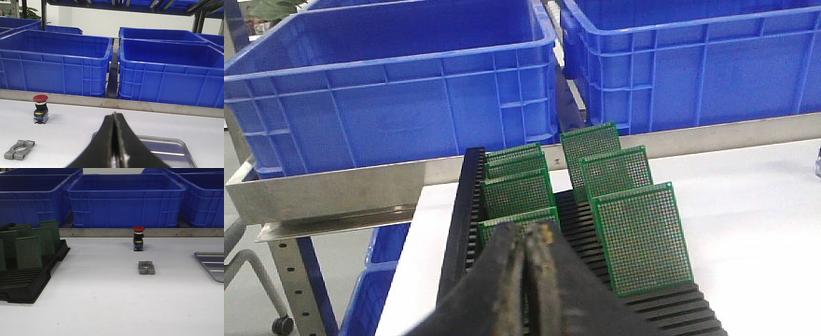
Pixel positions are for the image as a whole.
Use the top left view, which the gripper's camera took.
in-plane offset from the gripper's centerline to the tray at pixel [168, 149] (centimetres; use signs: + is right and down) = 13.4, 23.5
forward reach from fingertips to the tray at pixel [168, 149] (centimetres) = 24.0
